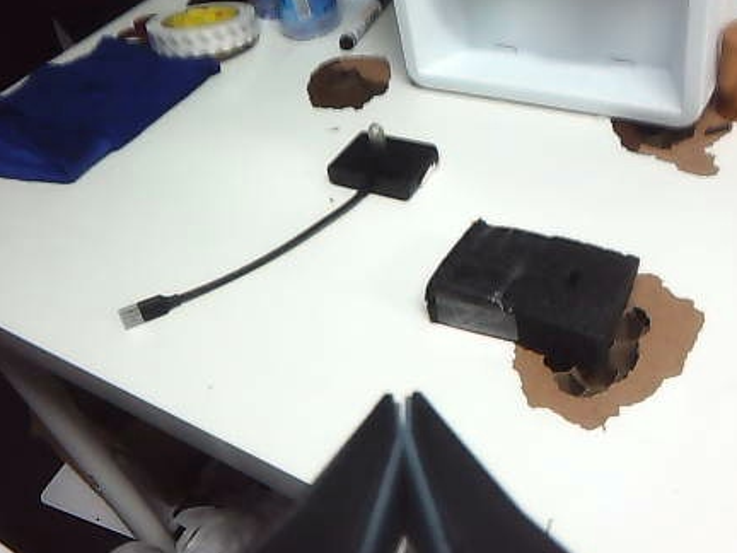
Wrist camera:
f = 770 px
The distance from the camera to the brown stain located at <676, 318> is 44 centimetres.
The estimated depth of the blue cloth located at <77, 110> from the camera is 76 centimetres.
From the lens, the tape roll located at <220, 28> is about 78 centimetres away.
